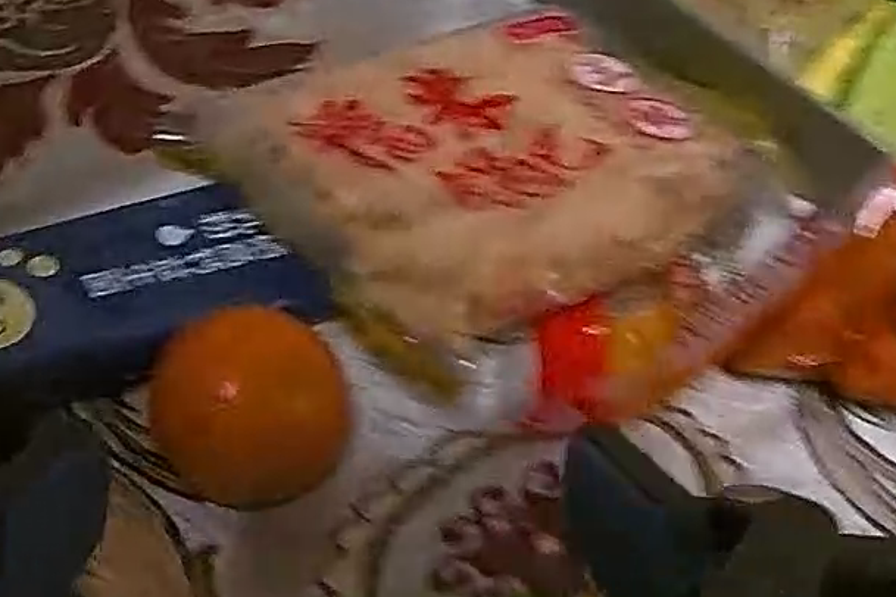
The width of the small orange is 1.3 inches.
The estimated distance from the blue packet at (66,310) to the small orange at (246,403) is 1.5 inches.
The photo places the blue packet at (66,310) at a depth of 7.4 inches.
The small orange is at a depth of 6.9 inches.
